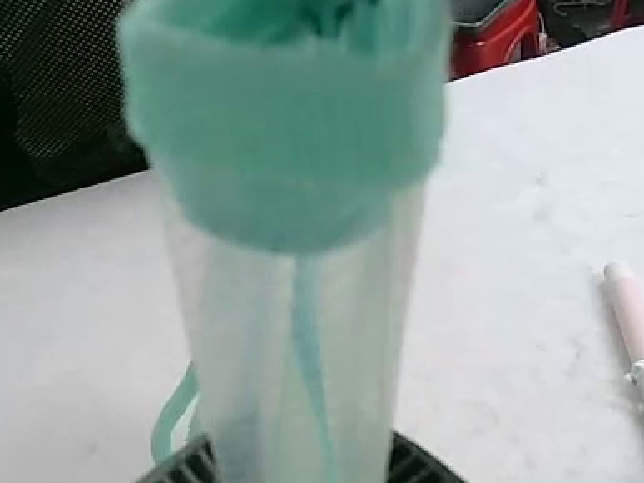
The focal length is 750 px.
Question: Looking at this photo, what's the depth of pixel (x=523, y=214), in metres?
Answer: 0.366 metres

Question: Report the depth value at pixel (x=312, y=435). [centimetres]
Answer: 10.5 centimetres

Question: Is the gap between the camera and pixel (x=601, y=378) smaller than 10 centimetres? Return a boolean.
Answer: false

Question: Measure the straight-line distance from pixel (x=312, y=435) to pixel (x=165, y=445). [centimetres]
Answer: 19.6 centimetres

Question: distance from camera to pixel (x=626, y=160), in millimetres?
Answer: 382 millimetres

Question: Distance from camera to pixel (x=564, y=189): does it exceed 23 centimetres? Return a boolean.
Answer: true

